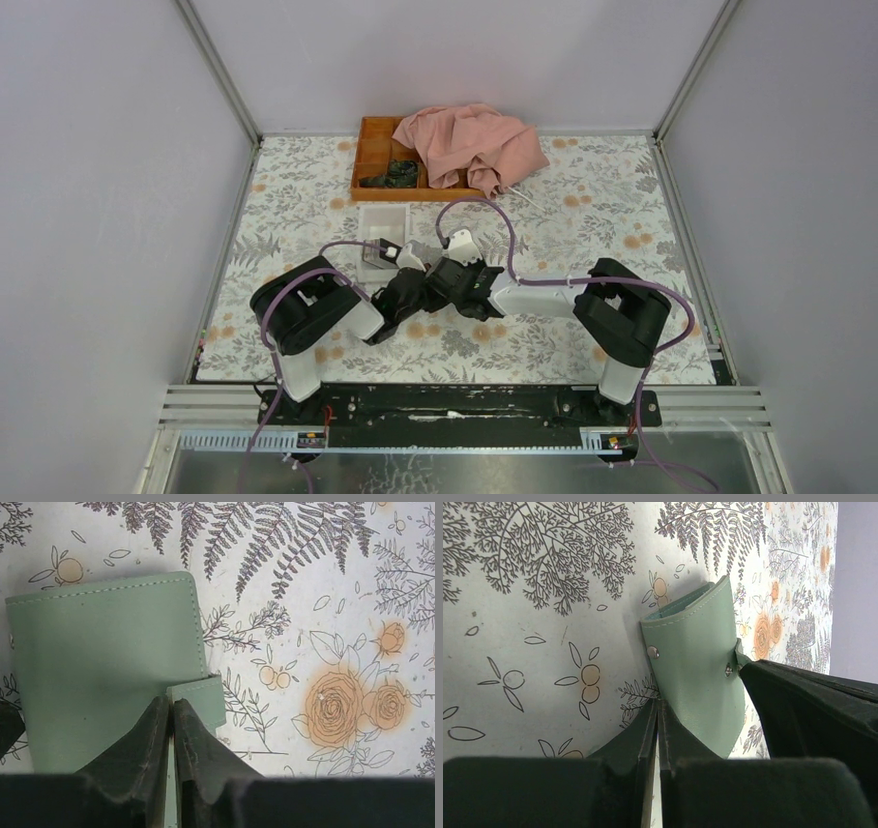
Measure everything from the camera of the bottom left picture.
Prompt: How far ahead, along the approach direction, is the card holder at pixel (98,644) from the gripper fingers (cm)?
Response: ~1.9cm.

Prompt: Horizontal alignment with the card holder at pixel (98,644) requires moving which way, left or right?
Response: Left.

